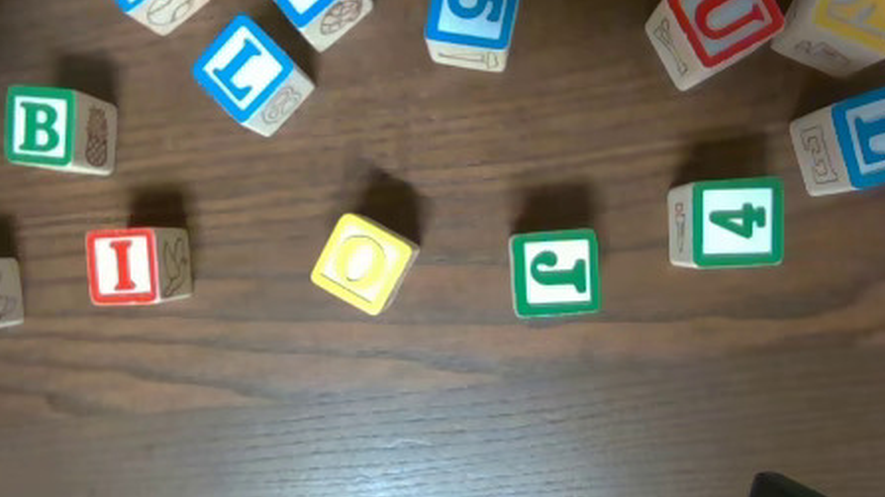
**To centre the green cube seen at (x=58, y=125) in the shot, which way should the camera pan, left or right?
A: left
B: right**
A

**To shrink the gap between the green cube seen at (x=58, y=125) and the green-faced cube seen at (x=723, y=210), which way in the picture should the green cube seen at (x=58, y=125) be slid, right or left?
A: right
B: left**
A

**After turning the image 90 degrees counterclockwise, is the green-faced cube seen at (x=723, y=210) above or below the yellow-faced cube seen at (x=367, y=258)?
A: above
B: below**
A

